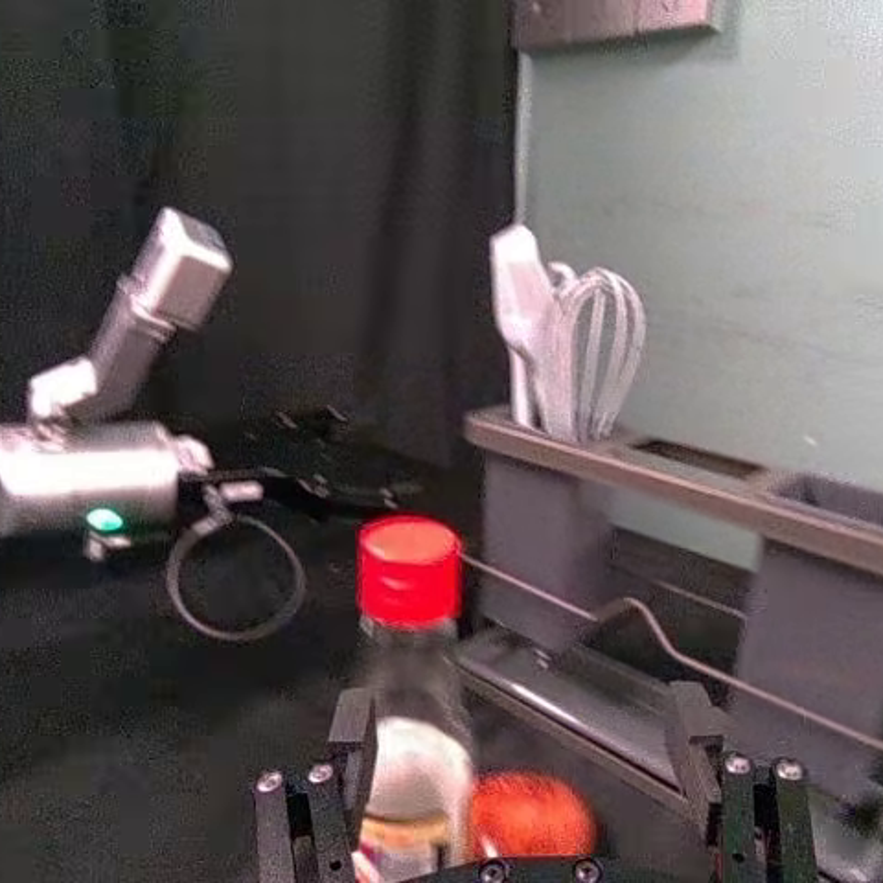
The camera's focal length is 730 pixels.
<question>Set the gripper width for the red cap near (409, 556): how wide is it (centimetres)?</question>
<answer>2.9</answer>
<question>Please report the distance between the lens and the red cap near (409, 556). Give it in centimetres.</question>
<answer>20.8</answer>
